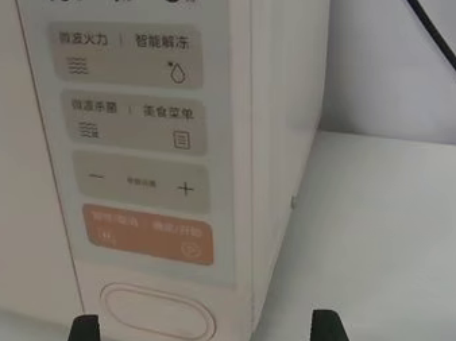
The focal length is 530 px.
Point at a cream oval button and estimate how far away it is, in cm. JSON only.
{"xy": [146, 310], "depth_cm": 25.2}
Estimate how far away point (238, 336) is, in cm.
24.2
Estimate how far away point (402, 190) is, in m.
0.40
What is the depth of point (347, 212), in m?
0.38
